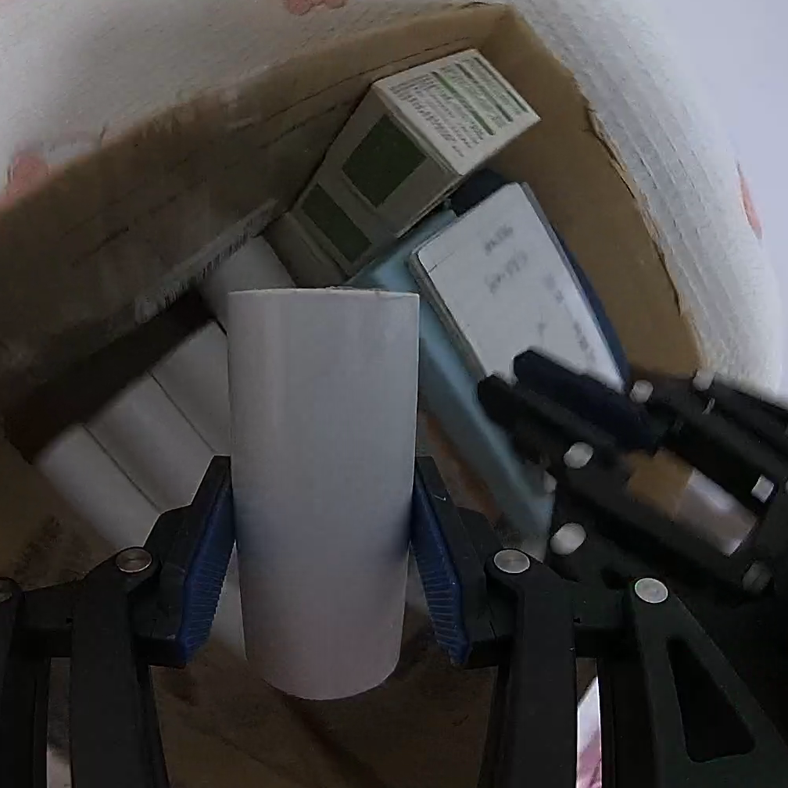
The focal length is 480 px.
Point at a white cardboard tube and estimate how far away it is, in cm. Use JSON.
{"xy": [324, 364], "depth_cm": 9.5}
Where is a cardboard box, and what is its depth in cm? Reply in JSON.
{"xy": [428, 124], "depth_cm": 16.1}
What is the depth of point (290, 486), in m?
0.10
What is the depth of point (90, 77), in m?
0.26
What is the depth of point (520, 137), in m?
0.22
